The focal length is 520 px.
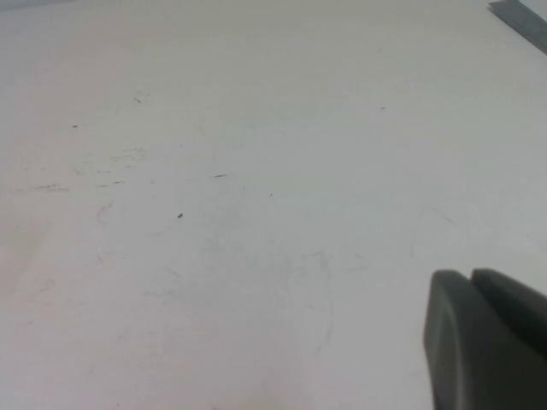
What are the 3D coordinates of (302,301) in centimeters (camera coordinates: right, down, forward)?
(1.8, 5.2, 31.6)

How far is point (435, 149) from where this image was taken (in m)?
0.413

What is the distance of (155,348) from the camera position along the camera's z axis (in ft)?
0.966

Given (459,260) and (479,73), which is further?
(479,73)

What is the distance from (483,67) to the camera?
0.496 m

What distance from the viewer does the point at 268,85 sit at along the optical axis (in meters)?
0.492

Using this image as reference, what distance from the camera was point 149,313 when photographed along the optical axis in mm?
311

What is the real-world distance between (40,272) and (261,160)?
178 mm

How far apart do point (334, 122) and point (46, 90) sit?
0.285 m

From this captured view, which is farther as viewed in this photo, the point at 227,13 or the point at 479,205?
the point at 227,13

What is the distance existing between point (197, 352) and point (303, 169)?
0.561ft

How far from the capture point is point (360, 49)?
0.533m

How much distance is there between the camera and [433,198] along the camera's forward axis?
374 mm

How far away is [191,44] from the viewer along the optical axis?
0.561 meters

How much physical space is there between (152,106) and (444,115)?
0.259 metres

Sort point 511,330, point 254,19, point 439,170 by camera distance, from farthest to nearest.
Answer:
point 254,19
point 439,170
point 511,330

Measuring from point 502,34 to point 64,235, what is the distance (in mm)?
466

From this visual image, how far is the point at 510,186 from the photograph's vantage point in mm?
377

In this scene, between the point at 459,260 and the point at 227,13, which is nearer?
the point at 459,260

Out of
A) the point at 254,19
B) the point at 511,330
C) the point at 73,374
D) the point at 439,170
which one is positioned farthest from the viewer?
the point at 254,19

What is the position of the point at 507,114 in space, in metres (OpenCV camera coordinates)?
(0.197, -0.085, 0.438)

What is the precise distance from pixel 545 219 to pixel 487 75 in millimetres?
189

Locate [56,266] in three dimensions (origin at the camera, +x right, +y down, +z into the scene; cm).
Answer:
(-14.0, 3.2, 33.9)
